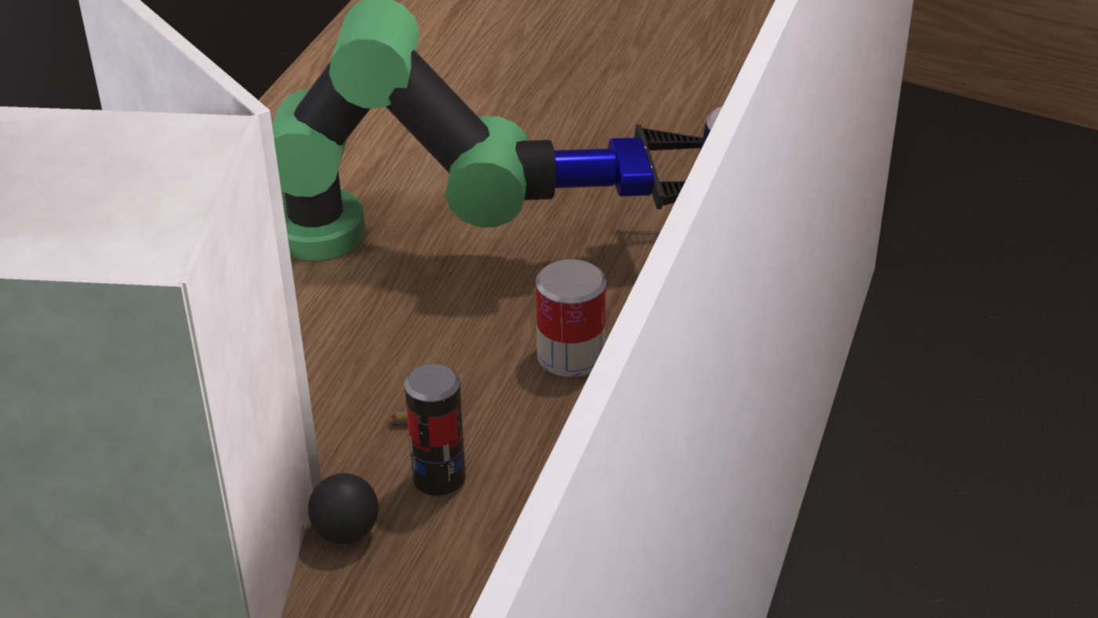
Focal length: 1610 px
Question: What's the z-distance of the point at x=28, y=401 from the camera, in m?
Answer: 1.2 m

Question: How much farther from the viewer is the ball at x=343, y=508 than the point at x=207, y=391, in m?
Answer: 0.3 m

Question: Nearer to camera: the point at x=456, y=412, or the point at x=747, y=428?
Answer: the point at x=456, y=412

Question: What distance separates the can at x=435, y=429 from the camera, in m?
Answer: 1.5 m

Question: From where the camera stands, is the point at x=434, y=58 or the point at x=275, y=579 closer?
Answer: the point at x=275, y=579

